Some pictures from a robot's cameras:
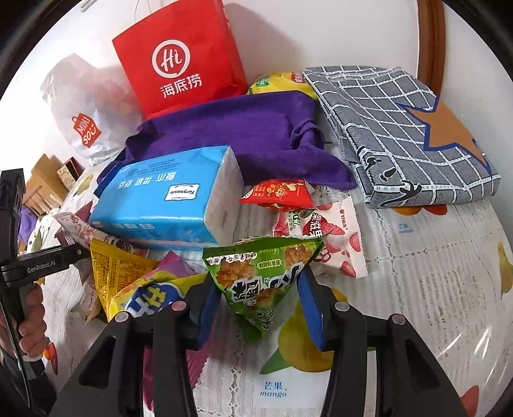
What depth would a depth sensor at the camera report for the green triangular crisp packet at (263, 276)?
0.097 m
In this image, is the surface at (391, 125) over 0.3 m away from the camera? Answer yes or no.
no
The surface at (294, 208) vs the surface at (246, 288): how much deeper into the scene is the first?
0.051 m
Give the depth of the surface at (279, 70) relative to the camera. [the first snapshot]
0.360 m
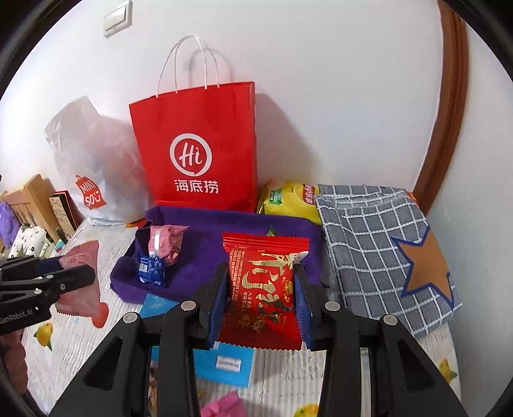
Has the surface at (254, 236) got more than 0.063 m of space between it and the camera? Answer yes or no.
yes
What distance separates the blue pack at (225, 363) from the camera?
0.164 m
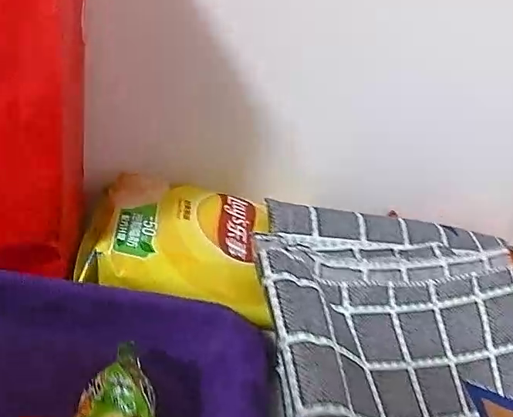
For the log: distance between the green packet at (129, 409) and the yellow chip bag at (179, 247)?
0.134 m
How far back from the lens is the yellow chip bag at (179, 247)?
0.314 m
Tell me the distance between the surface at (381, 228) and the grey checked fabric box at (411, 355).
0.099 m
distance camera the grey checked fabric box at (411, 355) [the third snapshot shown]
0.310 m
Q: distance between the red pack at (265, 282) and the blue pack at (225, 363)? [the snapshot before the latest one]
0.137 m
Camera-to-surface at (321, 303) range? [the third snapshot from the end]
0.077 m
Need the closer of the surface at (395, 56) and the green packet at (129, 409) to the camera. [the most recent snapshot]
the green packet at (129, 409)
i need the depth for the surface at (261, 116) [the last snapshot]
0.366 m
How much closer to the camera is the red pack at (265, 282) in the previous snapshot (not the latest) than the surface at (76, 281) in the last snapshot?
0.184 m
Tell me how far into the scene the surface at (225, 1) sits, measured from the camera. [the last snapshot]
0.310 m
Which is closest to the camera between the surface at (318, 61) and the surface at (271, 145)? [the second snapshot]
the surface at (318, 61)
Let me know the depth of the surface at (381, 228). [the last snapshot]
0.364 m
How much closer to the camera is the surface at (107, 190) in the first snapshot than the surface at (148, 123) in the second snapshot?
0.112 m
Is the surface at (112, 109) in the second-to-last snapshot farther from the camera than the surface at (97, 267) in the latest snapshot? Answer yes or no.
yes
